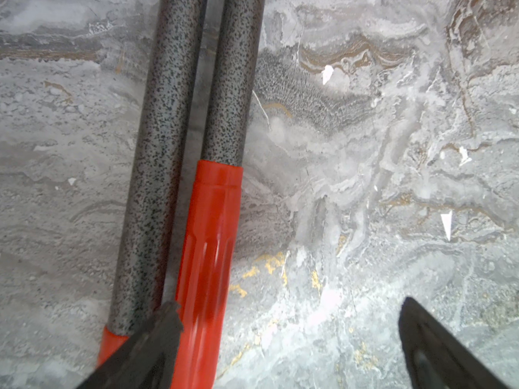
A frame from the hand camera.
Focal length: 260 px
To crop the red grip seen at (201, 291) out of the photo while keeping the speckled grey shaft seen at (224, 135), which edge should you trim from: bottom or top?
Bottom
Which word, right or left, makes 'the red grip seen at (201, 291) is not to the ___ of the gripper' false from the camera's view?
Left
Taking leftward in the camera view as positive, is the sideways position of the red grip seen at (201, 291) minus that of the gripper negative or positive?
Positive
